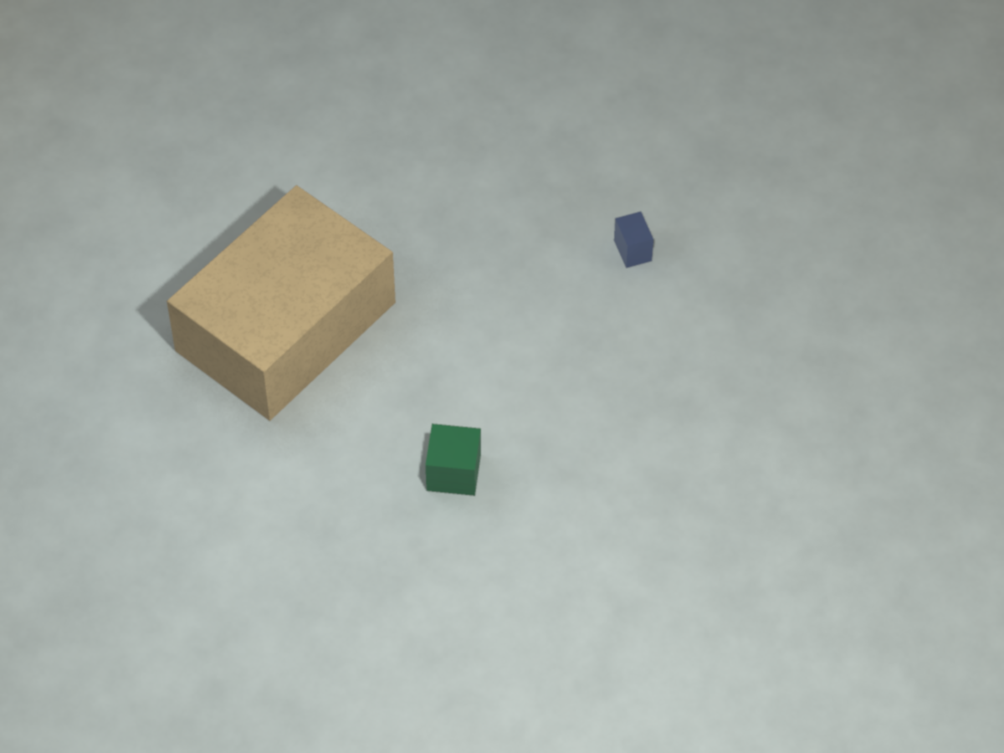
measured distance the block at pixel (x=633, y=239) to the box at pixel (x=282, y=302) (m): 0.4
measured depth of the box at pixel (x=282, y=302) (m): 2.9
true distance the point at (x=283, y=237) to the cube at pixel (x=453, y=459) (m): 0.3
the cube at pixel (x=453, y=459) distance from viewpoint (m): 2.9
camera-to-point at (x=251, y=334) distance (m): 2.9
est. distance the point at (x=355, y=317) to the point at (x=268, y=89) (m): 0.4
